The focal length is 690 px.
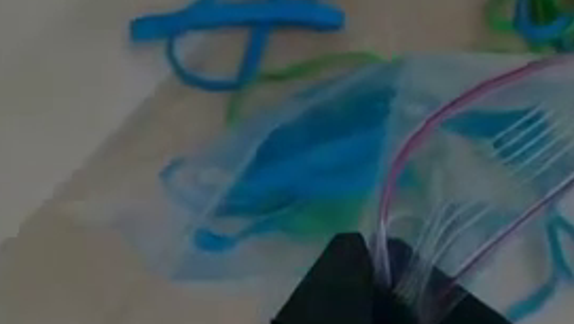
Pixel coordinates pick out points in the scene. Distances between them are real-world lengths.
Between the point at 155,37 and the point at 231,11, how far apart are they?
0.029 meters

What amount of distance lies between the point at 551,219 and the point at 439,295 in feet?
0.772

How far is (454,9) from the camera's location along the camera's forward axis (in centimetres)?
28.1

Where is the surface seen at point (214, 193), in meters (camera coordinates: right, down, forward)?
(-0.026, 0.011, 0.252)

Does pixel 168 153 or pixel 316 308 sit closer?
pixel 316 308

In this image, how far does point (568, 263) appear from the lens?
0.296 meters

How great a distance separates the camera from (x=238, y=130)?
0.840 ft

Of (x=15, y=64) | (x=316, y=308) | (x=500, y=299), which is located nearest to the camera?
(x=316, y=308)

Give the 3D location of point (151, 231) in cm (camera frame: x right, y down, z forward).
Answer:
(-4.8, 2.5, 24.8)

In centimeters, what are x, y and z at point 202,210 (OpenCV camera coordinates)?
(-3.1, 1.8, 25.2)

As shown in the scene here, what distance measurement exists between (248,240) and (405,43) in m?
0.100

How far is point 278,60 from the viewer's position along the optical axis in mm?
260

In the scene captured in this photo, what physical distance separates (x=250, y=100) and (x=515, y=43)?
118mm

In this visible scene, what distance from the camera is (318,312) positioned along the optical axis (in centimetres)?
7.6

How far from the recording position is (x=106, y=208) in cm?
24.4

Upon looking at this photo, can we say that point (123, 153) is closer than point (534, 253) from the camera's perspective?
Yes

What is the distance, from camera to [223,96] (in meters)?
0.255

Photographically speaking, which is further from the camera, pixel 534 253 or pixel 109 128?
pixel 534 253

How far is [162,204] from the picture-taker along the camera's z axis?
0.818 ft

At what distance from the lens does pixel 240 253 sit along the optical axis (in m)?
0.254

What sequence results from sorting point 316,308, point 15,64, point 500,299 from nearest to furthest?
point 316,308, point 15,64, point 500,299

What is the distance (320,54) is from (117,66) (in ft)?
0.251

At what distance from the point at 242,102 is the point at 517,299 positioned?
0.142 m
